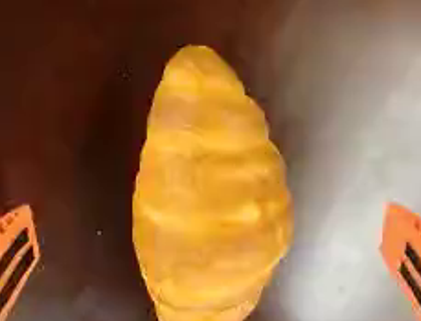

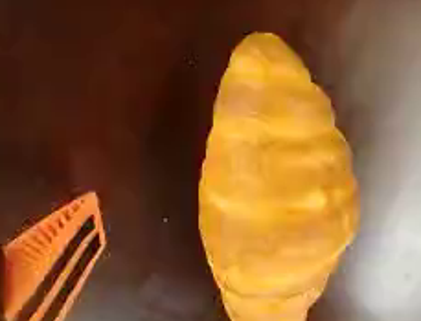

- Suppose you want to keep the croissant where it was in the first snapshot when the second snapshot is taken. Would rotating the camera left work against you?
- yes
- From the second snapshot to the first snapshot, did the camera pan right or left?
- right
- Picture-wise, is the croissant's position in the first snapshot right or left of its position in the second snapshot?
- left
